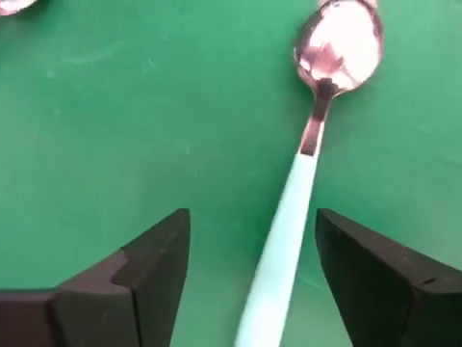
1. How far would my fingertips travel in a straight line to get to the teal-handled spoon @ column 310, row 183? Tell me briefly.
Close to 0.045 m.
